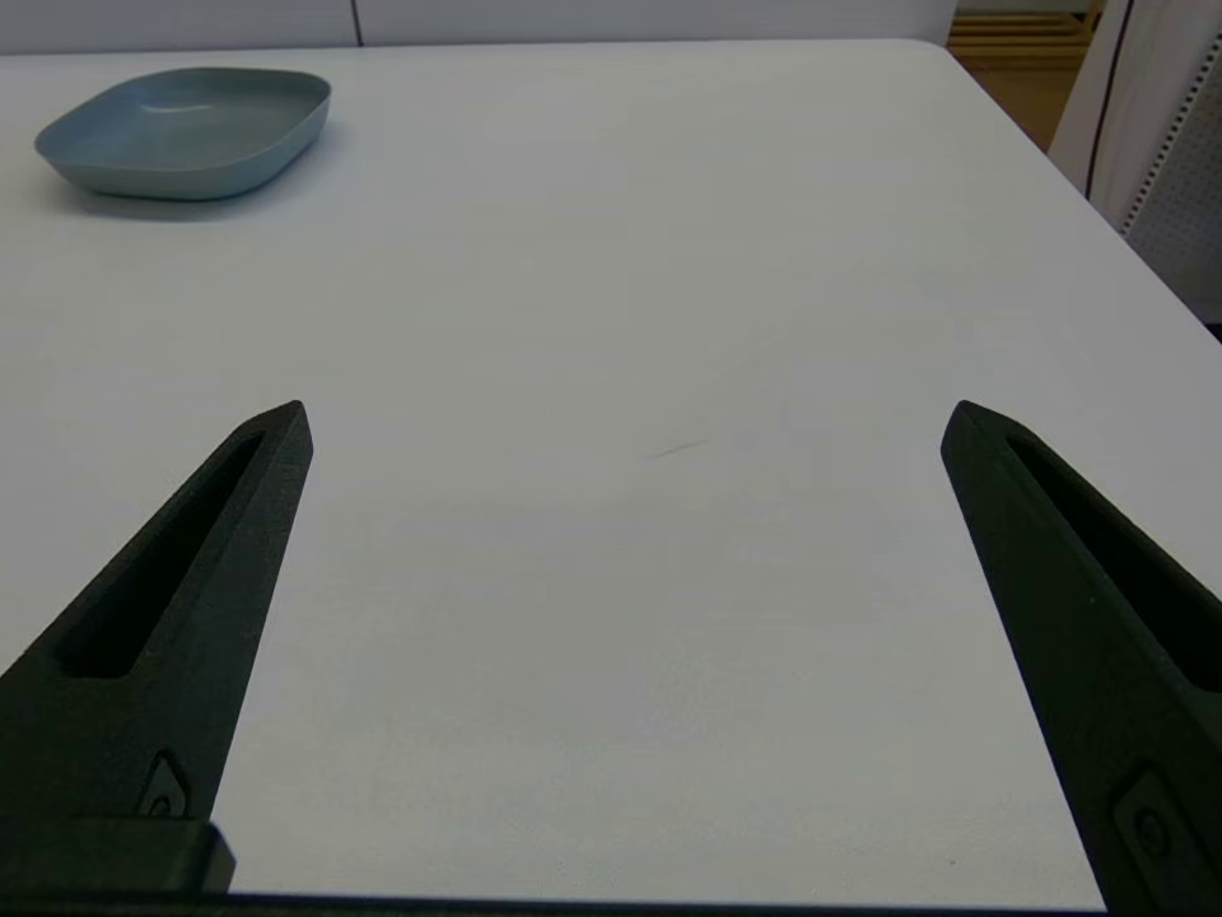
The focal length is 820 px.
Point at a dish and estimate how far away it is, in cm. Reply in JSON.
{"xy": [183, 126], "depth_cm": 51.8}
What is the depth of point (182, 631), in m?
0.084
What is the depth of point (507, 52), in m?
0.596
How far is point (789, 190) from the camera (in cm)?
45.2
